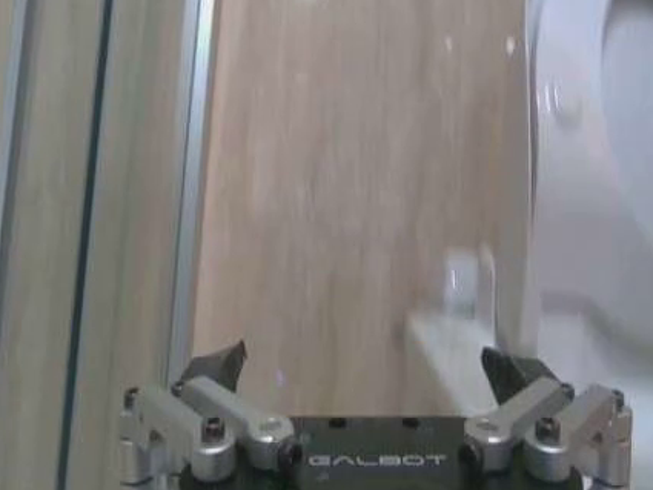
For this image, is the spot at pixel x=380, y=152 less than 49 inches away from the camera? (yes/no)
yes
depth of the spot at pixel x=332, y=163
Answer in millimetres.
about 879 millimetres
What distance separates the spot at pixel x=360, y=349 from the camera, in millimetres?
about 875 millimetres
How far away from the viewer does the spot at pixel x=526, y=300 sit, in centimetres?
about 54.1 centimetres
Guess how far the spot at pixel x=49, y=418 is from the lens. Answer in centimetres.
about 45.8 centimetres
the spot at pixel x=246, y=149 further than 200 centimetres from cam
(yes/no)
no
